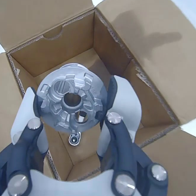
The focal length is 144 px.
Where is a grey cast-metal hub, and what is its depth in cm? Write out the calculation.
Location: (71, 102)
Endpoints: (55, 70), (88, 129)
Size in pixels = √((88 - 55)² + (129 - 70)²) = 68 px
Physical size ≈ 5.4 cm
Depth = focal length · physical size / size in pixels = 144 · 5.4 / 68 = 11.4 cm
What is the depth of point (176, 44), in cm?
25.6
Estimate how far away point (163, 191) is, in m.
0.061
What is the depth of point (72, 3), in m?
0.313
